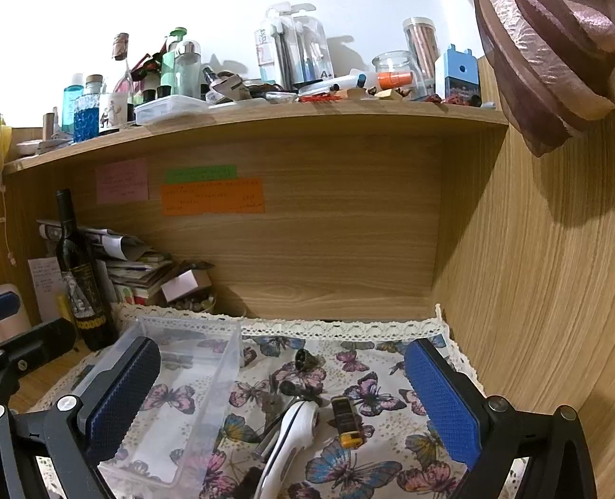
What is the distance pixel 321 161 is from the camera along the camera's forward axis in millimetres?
481

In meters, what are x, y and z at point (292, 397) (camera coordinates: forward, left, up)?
(0.346, 0.016, -0.191)

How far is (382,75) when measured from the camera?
0.922 ft

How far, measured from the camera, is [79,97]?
0.953ft

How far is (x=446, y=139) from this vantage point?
16.78 inches

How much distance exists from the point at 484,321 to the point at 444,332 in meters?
0.119

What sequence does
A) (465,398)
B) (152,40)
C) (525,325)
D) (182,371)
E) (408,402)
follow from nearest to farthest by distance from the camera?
(465,398) → (525,325) → (408,402) → (182,371) → (152,40)

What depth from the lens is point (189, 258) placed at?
0.548 meters

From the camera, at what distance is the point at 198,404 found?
31.7 centimetres

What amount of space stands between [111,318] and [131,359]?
469mm

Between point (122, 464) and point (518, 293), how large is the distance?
45.9 centimetres

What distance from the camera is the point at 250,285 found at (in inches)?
21.85

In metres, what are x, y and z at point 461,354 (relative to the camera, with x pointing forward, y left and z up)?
(0.352, -0.219, -0.143)

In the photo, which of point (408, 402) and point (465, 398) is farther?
point (408, 402)

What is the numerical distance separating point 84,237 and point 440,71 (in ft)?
1.959

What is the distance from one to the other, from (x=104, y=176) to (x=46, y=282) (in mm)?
259

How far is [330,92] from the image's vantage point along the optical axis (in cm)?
27.0

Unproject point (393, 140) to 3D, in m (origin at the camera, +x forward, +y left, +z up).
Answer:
(0.460, -0.148, 0.184)

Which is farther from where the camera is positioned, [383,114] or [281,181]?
[281,181]

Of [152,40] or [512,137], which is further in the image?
[152,40]

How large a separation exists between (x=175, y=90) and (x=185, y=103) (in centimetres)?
15.5

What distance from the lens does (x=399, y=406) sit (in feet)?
1.048

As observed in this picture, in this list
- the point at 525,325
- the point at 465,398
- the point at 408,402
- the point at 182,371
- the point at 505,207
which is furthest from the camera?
the point at 182,371
